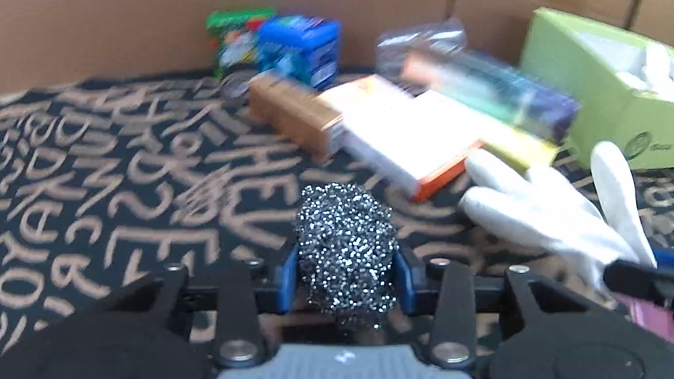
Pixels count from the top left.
Query: Which one's further back, the brown box at (294, 117) or the green packet at (235, 37)? Answer in a sentence.
Result: Measured from the camera, the farther of the brown box at (294, 117) and the green packet at (235, 37) is the green packet.
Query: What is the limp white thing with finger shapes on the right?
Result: It looks like a white glove.
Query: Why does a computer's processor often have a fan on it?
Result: The fan helps carry heat away so the processor doesn't get too hot.
Query: How far apart, point to point, are the orange-edged white box at (406, 134) and the green packet at (235, 37)? A rough figure will do. Answer in a sentence.
Result: The straight-line distance between the orange-edged white box at (406, 134) and the green packet at (235, 37) is 7 in.
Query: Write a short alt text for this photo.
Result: A gripper works over a dark cloth covered in letters, with assorted small items lying further back.
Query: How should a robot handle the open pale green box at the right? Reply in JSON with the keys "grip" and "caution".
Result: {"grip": "Hold it gently by its sides", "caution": "Keep it upright so the white contents don't fall out"}
